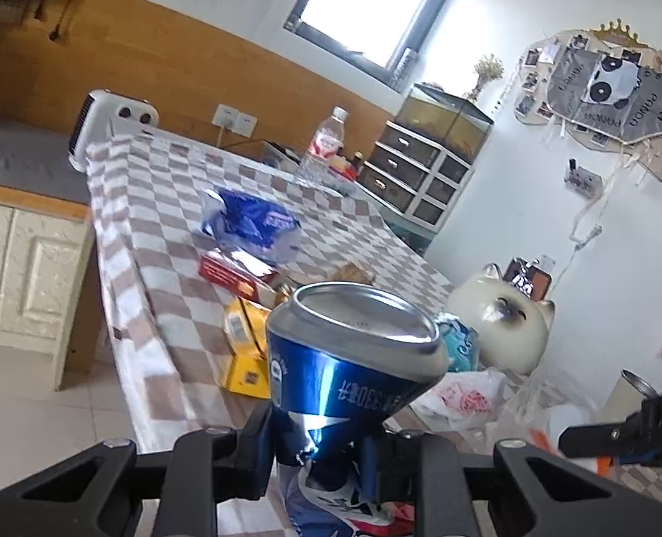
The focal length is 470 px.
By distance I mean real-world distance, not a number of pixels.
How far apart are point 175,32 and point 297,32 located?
484 mm

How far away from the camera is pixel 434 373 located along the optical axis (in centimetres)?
11.4

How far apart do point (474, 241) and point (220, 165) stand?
1.023m

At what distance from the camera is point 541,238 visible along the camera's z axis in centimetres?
139.0

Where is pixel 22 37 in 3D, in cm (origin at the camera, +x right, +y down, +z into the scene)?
(-101.1, -79.9, 116.2)

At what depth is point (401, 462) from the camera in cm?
10.2

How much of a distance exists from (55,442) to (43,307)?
387 mm

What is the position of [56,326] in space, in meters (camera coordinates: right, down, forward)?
(-0.786, 0.155, 1.161)

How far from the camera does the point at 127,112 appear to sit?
45.93 inches

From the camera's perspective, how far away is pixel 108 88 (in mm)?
1411

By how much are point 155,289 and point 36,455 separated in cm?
84.5

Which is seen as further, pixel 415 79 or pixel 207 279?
pixel 415 79

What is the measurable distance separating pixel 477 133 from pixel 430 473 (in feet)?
5.532

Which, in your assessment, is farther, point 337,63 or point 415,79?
point 415,79

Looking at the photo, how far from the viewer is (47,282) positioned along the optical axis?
3.572 ft

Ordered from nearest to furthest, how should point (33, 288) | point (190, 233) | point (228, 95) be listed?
1. point (190, 233)
2. point (33, 288)
3. point (228, 95)

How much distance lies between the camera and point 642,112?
3.768 ft

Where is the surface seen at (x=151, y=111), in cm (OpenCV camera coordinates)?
(-50.8, -46.0, 121.5)

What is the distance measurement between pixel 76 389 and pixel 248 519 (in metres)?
1.167

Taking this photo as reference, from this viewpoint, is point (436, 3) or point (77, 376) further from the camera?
point (436, 3)

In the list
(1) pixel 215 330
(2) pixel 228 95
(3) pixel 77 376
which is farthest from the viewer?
(2) pixel 228 95

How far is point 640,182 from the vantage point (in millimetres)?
1143

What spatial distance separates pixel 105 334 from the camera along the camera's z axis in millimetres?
1225
